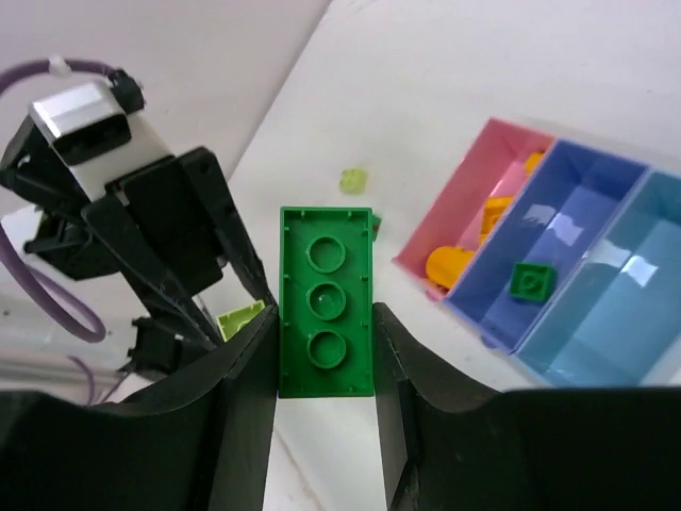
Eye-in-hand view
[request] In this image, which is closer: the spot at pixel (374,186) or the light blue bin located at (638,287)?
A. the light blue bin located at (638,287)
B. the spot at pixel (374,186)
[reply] A
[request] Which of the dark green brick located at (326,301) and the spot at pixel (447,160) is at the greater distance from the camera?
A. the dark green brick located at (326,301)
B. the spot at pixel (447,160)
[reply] B
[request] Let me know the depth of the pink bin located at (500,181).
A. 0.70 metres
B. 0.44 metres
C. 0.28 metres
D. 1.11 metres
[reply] B
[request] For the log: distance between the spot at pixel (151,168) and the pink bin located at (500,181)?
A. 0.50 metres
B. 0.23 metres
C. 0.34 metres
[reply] C
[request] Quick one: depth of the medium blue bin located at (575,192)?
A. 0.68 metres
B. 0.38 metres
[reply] B
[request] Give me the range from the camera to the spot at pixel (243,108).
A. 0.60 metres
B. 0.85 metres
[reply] B
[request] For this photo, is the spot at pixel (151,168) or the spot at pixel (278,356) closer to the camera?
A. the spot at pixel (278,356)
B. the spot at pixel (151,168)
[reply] A
